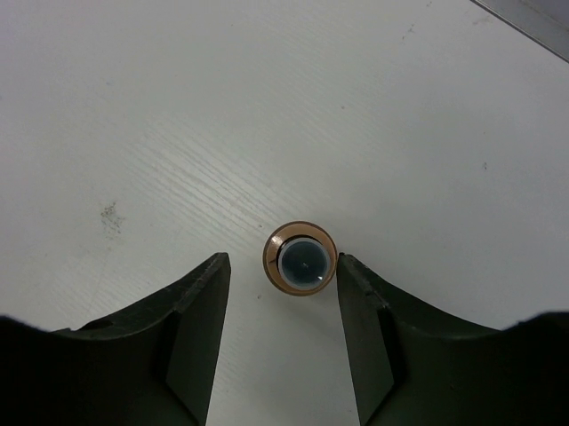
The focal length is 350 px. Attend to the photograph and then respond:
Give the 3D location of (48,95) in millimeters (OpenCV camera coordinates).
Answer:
(-154, -77, 229)

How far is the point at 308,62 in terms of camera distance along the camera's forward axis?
0.230 m

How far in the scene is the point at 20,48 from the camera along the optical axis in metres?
0.232

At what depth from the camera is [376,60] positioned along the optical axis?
229 millimetres

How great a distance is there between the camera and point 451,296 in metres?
0.216

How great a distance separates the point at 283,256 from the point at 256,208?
0.095m

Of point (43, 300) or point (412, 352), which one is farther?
point (43, 300)

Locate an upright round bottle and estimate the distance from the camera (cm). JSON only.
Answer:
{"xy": [301, 257], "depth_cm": 12.7}

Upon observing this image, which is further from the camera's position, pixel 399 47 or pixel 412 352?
pixel 399 47

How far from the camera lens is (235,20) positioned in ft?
0.763

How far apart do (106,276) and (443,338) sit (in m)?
0.215

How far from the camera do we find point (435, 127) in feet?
0.738

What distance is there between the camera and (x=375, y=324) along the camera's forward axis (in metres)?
0.084

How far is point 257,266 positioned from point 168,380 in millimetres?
143

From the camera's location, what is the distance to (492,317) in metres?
0.214

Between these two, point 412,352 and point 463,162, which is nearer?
point 412,352

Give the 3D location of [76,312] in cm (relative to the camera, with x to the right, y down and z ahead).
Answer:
(-12.8, 6.3, 21.7)

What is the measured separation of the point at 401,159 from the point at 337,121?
48 mm
